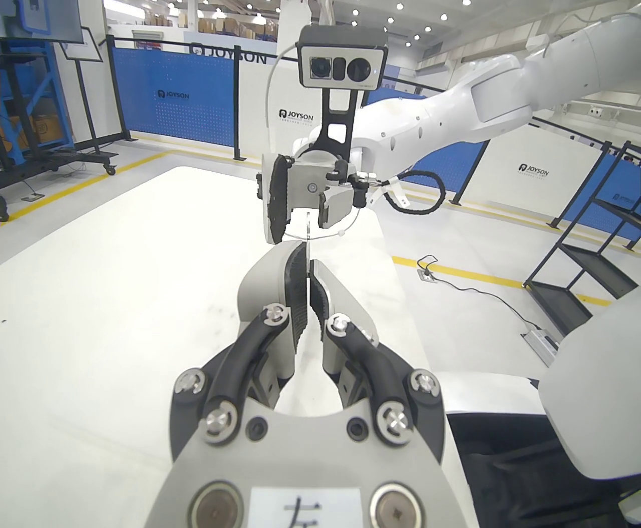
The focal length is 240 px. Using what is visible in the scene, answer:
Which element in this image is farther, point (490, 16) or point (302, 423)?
point (490, 16)

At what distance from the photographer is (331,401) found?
0.248m

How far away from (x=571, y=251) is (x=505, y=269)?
522 millimetres

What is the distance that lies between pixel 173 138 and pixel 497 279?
3.909m

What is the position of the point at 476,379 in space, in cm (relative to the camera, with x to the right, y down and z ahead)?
(48.8, 34.0, 68.2)

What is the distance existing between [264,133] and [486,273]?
277.3 centimetres

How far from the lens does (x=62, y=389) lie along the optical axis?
0.648 feet

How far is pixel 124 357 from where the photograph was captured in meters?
0.235

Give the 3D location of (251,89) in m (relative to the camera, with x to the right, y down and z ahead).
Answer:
(-0.666, -1.953, 2.591)

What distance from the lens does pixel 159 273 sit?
0.334 meters

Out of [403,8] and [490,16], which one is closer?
[490,16]

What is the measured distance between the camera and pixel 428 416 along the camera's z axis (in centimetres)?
6.5

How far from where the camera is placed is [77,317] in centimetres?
25.5

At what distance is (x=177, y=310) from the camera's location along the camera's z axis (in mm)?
292

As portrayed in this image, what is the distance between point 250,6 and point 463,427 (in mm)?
6653

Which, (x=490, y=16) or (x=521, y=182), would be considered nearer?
(x=521, y=182)

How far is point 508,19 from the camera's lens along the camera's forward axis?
3.638 m
